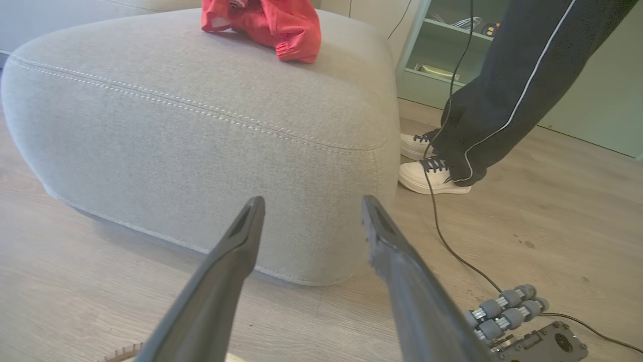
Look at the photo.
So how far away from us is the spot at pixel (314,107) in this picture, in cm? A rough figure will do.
Approximately 28 cm
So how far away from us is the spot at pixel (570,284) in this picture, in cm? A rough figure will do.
Approximately 63 cm
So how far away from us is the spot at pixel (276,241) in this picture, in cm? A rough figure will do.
Approximately 32 cm
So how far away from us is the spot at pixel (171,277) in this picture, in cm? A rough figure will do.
Approximately 44 cm
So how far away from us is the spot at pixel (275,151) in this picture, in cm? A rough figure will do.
Approximately 26 cm
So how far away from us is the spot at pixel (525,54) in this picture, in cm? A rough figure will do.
Approximately 52 cm
